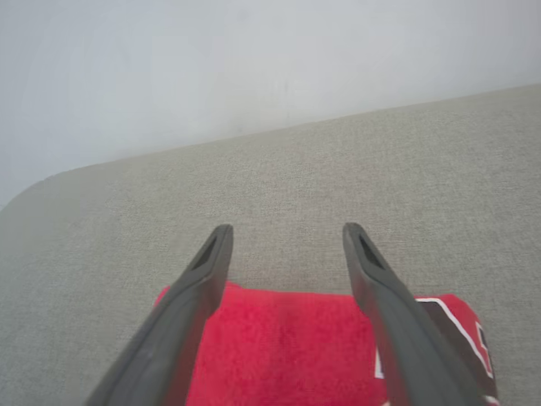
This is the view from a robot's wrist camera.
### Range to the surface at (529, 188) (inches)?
8.0

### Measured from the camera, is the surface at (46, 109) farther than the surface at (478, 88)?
Yes.

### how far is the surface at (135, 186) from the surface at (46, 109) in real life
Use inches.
16.1

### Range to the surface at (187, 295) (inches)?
3.1

